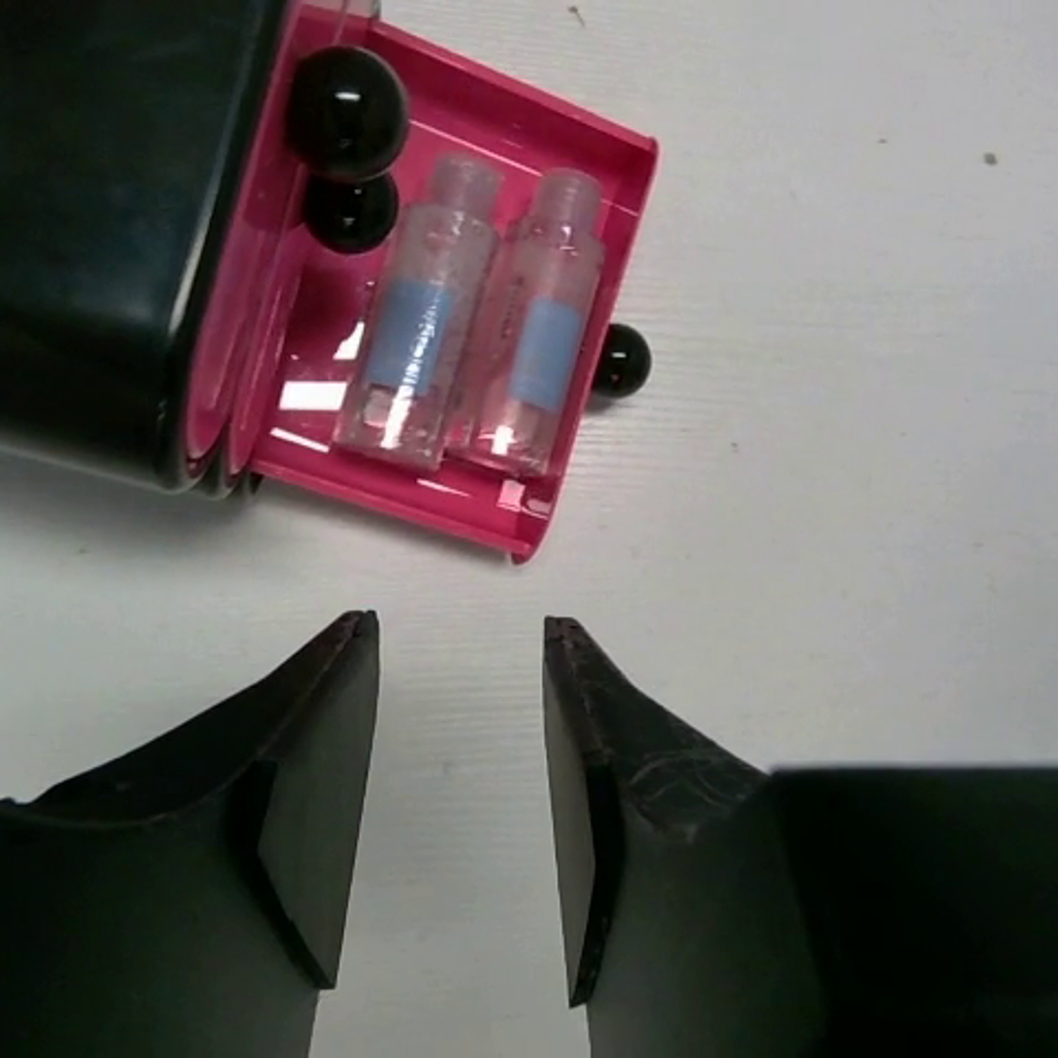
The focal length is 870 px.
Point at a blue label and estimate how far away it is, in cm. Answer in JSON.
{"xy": [552, 342], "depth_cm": 32.1}
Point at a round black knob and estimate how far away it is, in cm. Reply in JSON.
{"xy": [351, 122], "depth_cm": 20.7}
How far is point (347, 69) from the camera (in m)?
0.204
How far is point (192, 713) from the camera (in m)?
0.351
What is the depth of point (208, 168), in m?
0.180
